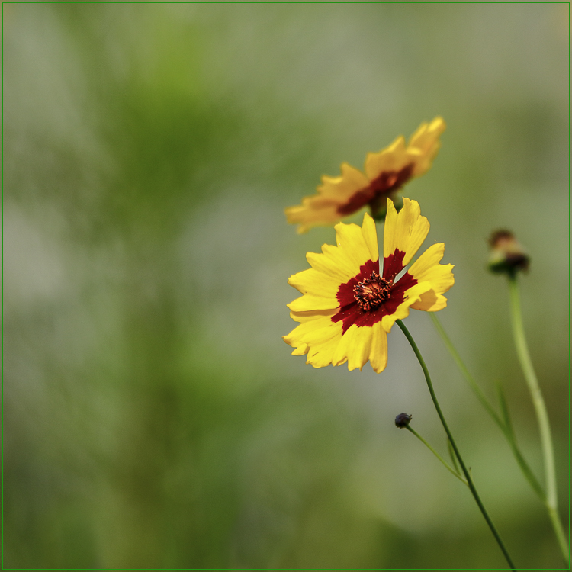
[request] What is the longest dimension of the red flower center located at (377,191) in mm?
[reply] 18 mm
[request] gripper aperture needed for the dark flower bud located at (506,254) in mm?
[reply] 8 mm
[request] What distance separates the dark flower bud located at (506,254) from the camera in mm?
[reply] 126 mm
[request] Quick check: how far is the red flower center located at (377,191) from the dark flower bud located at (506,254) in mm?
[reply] 32 mm
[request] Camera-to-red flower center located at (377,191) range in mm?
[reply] 124 mm
